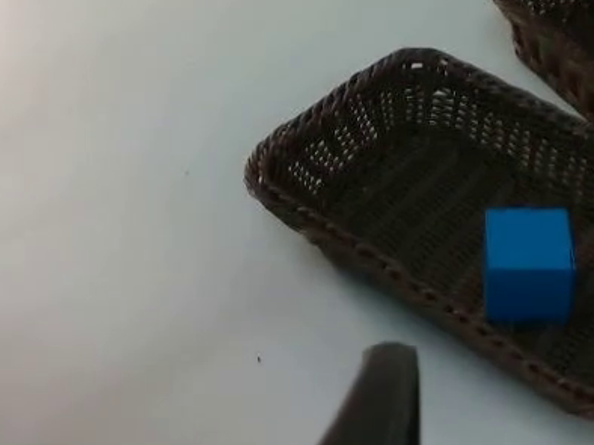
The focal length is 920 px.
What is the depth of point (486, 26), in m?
0.823
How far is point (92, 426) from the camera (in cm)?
52.4
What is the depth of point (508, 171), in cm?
66.0
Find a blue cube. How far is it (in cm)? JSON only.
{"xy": [528, 248], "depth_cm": 54.1}
